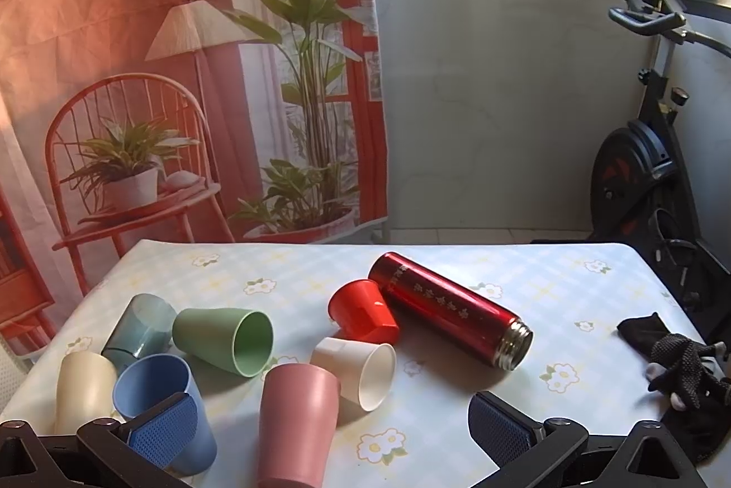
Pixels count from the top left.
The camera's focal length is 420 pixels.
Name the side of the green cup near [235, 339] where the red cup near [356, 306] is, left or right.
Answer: right
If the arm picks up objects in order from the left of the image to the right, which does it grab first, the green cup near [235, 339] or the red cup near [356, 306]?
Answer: the green cup
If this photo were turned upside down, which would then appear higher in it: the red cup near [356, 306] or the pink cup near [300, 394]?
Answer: the pink cup
